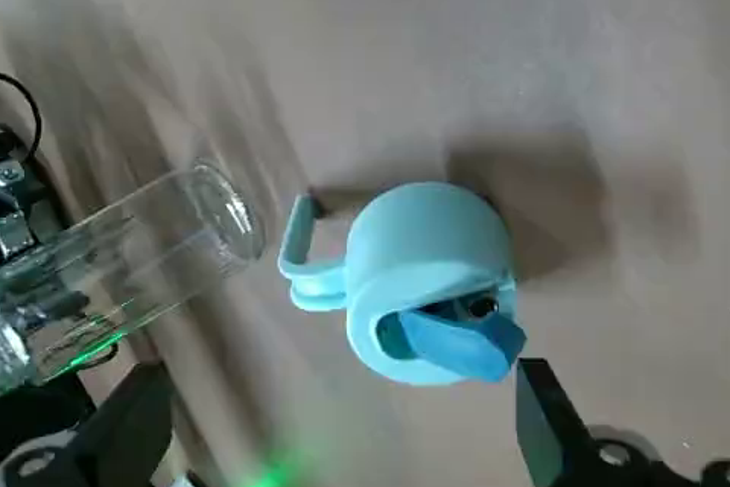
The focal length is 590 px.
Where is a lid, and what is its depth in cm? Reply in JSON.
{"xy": [426, 283], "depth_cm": 19.1}
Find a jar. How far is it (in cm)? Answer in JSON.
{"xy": [119, 264], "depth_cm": 32.8}
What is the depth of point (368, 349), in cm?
20.8
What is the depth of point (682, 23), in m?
0.158
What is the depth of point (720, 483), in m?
0.092
